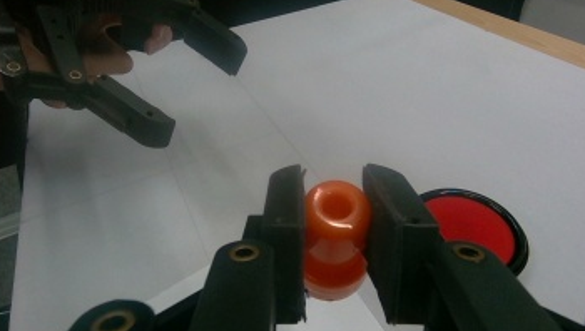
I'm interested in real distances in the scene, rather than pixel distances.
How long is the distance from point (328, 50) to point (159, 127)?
11.36 inches

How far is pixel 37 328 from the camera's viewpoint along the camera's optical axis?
0.194 meters

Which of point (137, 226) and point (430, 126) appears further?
point (430, 126)

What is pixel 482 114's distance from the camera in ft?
1.001

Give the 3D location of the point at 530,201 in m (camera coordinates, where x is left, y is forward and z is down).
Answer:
(-0.155, 0.230, 0.023)

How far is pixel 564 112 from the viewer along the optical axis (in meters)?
0.298

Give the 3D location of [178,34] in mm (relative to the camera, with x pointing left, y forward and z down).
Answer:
(75, 242, -86)

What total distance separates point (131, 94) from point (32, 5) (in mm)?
67

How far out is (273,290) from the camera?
0.060 m

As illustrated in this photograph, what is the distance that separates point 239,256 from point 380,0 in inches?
21.22

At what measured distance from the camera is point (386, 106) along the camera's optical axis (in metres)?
0.327

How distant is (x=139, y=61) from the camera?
0.435 metres

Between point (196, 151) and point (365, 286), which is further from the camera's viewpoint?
point (196, 151)

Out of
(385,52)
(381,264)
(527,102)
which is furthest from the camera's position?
(385,52)

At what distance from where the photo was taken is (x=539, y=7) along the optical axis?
148.9 cm

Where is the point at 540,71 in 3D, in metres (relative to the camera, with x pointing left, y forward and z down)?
(-0.245, 0.352, -0.093)

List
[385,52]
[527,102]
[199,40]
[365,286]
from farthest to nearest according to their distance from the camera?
[385,52] > [527,102] > [199,40] > [365,286]

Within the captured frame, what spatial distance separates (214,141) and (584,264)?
0.865ft

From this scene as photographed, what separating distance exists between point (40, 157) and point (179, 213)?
15.1 centimetres

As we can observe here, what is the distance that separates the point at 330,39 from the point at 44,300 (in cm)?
37.6

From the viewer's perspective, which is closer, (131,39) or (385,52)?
(131,39)

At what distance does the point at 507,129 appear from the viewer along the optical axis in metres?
0.287

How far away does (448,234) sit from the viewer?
0.201 m
